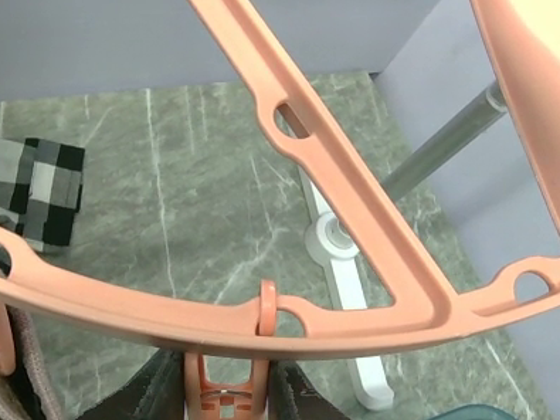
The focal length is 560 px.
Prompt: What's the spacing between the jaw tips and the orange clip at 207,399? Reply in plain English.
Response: The distance separating the orange clip at 207,399 from the fingertips is 0.6in.

